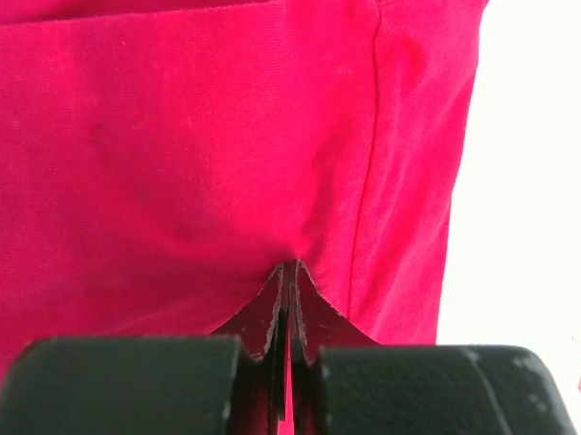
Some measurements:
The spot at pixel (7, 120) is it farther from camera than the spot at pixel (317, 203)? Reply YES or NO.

NO

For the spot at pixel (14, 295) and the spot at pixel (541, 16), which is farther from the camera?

the spot at pixel (541, 16)

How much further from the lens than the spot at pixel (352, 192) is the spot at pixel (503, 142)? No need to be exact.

approx. 2 in

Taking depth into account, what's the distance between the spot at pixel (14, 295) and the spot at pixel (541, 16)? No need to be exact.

approx. 10 in

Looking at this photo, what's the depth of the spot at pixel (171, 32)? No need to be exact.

approx. 4 in

